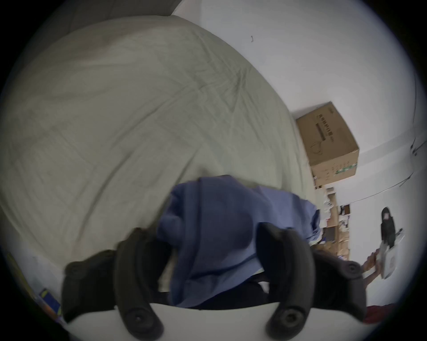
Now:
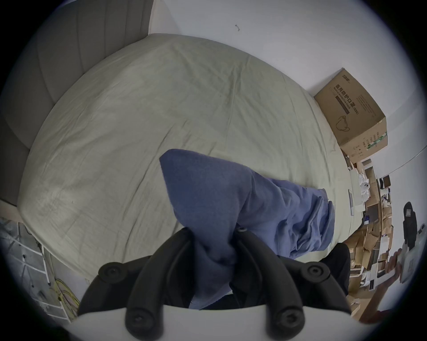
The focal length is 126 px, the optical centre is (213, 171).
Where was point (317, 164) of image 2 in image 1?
[295, 170]
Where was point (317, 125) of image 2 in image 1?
[295, 141]
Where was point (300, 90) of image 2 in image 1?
[286, 110]
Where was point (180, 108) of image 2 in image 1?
[198, 75]
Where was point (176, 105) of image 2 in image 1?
[195, 71]
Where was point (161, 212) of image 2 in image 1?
[164, 157]
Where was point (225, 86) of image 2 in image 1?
[234, 78]
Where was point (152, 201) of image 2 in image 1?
[156, 141]
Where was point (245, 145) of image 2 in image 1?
[247, 128]
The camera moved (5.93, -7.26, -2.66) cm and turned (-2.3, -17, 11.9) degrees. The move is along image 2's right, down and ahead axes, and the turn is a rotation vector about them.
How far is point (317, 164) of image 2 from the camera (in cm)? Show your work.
In image 1: (295, 170)
Lens distortion: too large to triangulate
Depth: about 35.2 cm
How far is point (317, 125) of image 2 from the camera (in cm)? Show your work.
In image 1: (295, 141)
Lens distortion: too large to triangulate
Depth: about 50.0 cm
